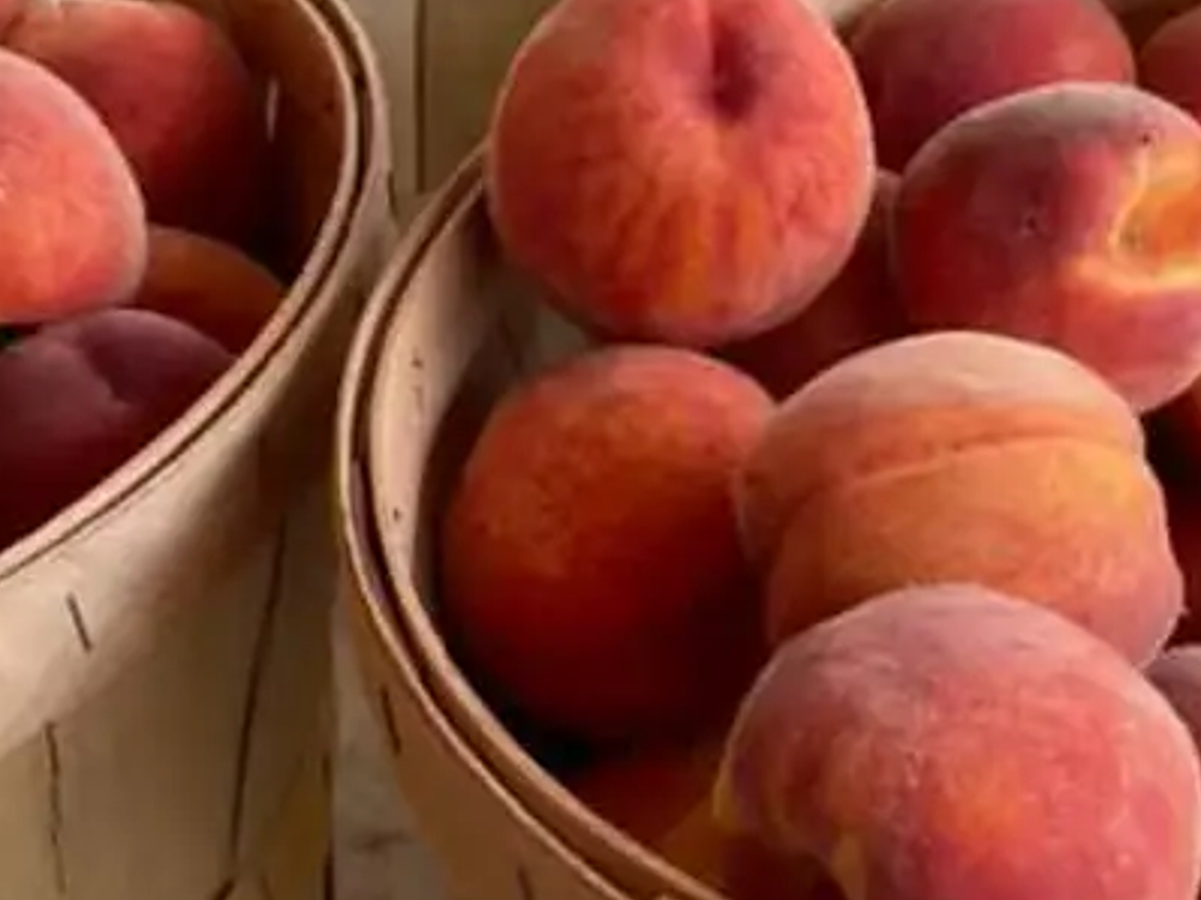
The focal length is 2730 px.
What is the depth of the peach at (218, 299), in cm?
82.6
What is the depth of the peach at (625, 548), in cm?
68.7
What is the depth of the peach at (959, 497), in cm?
63.5
